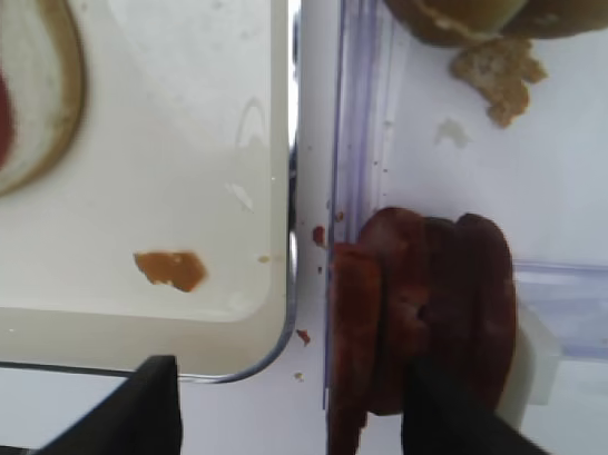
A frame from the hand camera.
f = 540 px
When the tray at (157, 323) is dragged toward the photo's centre, which side of it leads, right or left?
Answer:
right
If the wrist turned the camera toward the meat patties, would it be turning right or left?
Answer:
right
